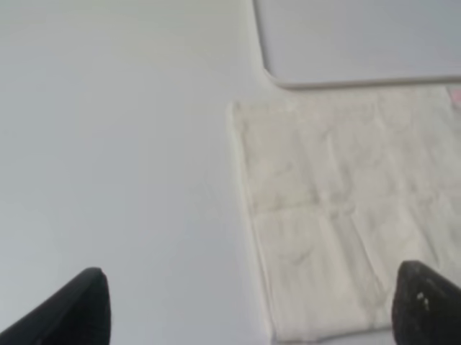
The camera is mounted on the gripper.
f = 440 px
Where is the cream towel seen at (338, 216) left-right relative to the gripper fingers, and how far (cm)?
9.6 centimeters right.

How far ahead of your fingertips is the cream towel seen at (338, 216), counting only the way the gripper faces (cm)?
~25.8 centimeters.

